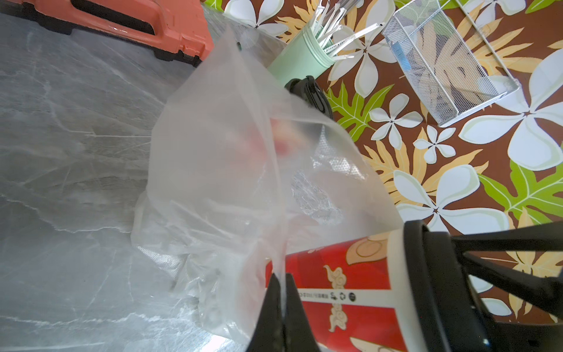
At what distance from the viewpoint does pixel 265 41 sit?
588 millimetres

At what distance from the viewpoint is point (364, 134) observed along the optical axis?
675 millimetres

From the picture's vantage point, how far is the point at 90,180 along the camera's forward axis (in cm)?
22.3

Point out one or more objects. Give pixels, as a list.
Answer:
- clear plastic carrier bag (219, 171)

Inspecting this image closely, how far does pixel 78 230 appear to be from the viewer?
20.4cm

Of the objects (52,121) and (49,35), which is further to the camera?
(49,35)

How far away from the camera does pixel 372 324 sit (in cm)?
11.2

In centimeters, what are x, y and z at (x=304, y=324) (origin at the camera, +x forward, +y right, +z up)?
(6.5, 0.8, -4.7)

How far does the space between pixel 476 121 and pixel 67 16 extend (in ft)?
2.56

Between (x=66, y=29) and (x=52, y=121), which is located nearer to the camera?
(x=52, y=121)

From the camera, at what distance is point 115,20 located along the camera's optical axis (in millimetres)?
271

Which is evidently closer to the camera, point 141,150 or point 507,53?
point 141,150

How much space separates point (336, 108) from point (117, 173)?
0.67 meters

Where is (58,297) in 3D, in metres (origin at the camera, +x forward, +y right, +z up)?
(0.182, -0.205, -0.107)

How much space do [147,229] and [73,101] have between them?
16.7cm

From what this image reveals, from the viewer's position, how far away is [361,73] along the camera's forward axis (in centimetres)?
65.5

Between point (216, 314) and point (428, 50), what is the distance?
0.74 metres

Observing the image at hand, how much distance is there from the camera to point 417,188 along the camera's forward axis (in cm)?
59.4
